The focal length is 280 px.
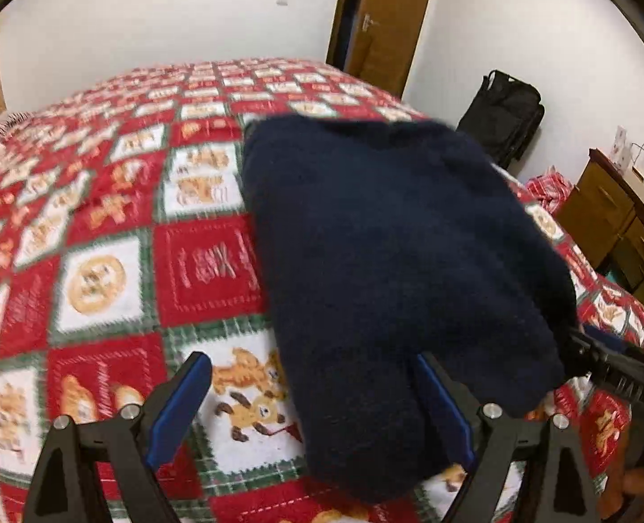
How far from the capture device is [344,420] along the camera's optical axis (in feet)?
0.296

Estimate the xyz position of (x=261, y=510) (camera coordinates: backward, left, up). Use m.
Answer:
(-0.085, 0.027, -0.115)

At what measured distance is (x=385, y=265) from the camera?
0.122 m

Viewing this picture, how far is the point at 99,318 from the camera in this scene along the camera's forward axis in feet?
0.427

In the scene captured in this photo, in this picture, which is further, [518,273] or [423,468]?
[518,273]

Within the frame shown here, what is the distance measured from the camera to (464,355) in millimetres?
109

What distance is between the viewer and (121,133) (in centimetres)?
30.6

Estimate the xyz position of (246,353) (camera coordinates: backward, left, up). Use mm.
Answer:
(-140, 42, -50)

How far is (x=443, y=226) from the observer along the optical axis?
0.485 ft

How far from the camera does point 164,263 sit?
0.169 m

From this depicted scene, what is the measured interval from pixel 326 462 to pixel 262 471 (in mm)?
40

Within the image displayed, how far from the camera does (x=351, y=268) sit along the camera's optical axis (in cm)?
12.2

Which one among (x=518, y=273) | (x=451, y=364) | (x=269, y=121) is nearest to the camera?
(x=451, y=364)

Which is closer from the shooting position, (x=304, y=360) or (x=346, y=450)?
(x=346, y=450)

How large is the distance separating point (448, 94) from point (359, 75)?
792 millimetres

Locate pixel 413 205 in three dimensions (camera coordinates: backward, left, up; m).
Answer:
(-0.158, -0.055, 0.034)

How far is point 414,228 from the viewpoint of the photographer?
139 mm

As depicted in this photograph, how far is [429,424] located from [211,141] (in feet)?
1.138

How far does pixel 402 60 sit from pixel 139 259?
252.9cm

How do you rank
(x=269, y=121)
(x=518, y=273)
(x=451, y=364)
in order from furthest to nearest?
(x=269, y=121) > (x=518, y=273) > (x=451, y=364)

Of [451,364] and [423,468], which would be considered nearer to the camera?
[423,468]

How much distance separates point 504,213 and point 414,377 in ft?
0.446
